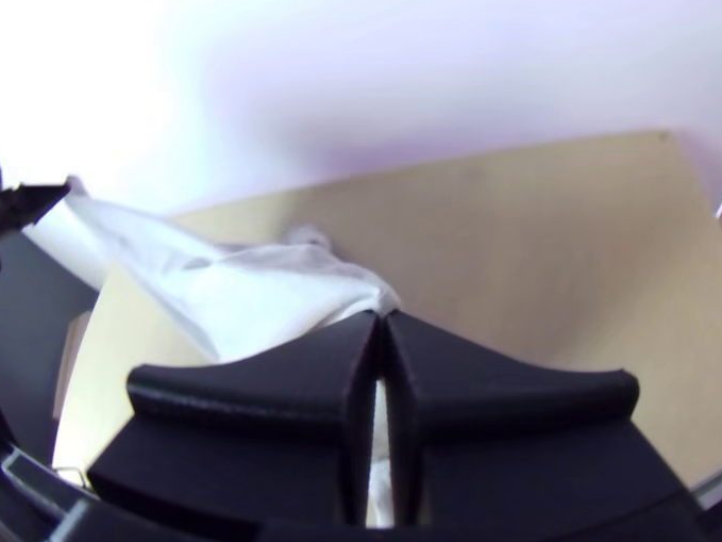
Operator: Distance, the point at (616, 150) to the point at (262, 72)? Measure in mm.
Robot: around 511 mm
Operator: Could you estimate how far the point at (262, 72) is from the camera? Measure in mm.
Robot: around 452 mm
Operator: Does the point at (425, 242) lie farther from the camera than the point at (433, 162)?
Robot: no
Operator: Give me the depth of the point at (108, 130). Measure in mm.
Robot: around 565 mm
